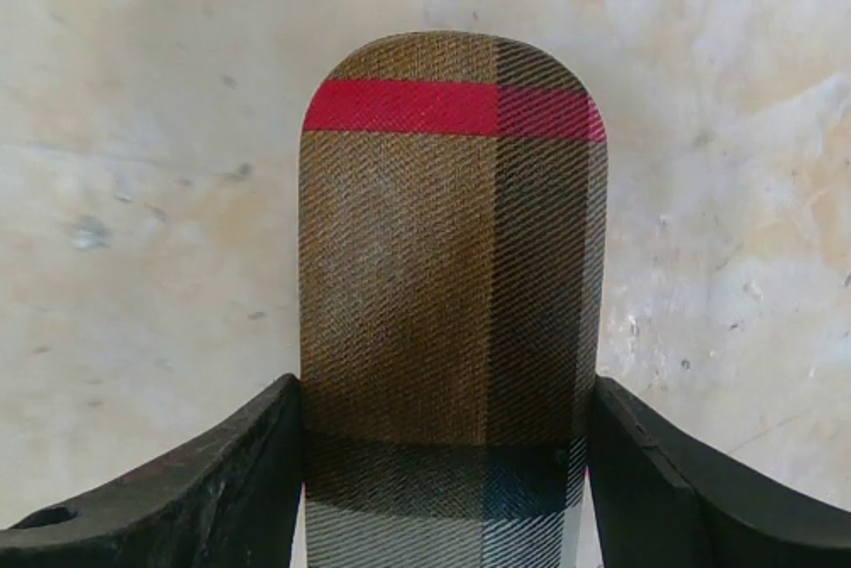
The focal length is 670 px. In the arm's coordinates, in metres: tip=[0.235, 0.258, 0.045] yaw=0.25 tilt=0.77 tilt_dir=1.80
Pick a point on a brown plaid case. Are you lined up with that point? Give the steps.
Brown plaid case: at (451, 153)
Spot straight below the gripper: (456, 389)
Offset right in the image ≈ -0.001 m
Offset up in the image ≈ 0.049 m
Image right, in the arm's axes = (cos(yaw), sin(yaw)) = (cos(0.25), sin(0.25)) = (0.969, 0.247)
Image up, in the arm's axes = (-sin(yaw), cos(yaw)) = (-0.247, 0.969)
Move = offset right * image right + offset up * image up = -0.001 * (0.969, 0.247) + 0.049 * (-0.247, 0.969) = (-0.013, 0.047) m
New position = tip + move = (0.235, 0.258) + (-0.013, 0.047) = (0.222, 0.305) m
Length of the move = sqrt((-0.013)^2 + 0.047^2) = 0.049 m
Lined up (within 0.02 m)? 0.049 >= 0.02, so no
